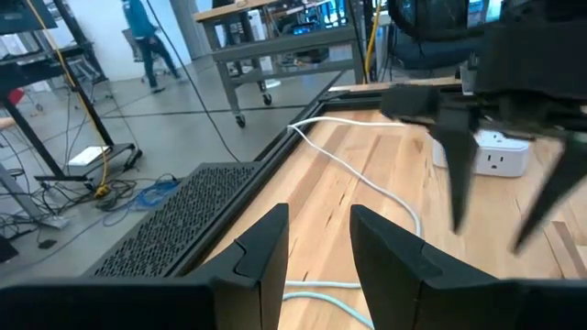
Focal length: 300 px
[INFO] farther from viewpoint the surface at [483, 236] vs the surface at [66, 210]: surface at [66, 210]
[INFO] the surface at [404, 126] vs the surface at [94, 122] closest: surface at [404, 126]
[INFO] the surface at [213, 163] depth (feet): 3.0
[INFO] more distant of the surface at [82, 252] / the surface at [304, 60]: surface at [304, 60]
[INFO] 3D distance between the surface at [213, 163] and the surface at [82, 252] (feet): 4.4
